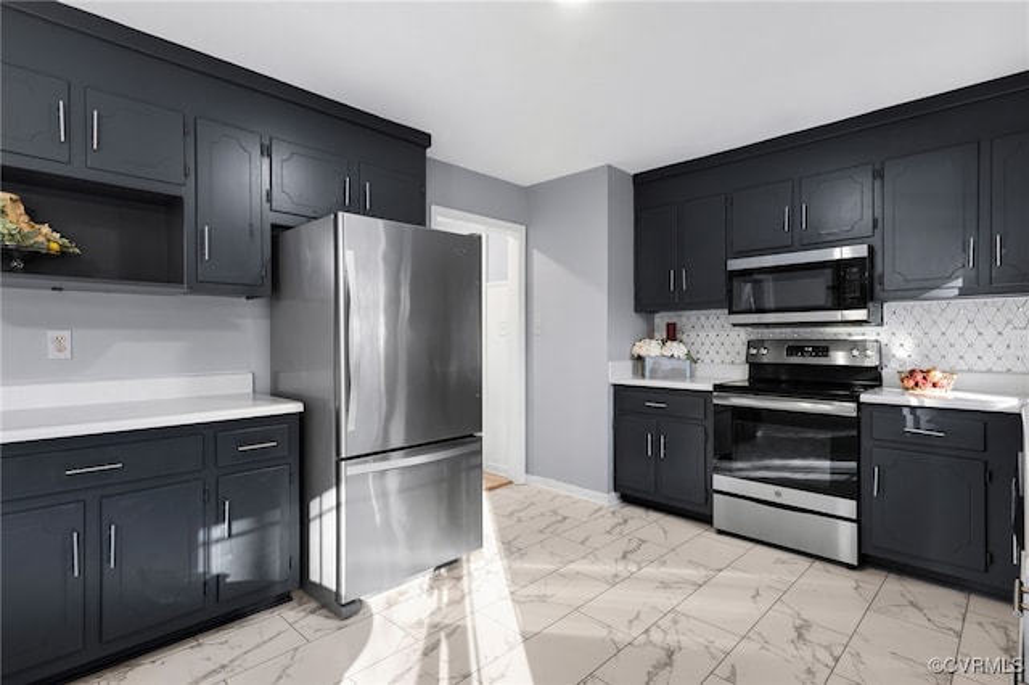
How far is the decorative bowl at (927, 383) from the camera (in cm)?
283.0
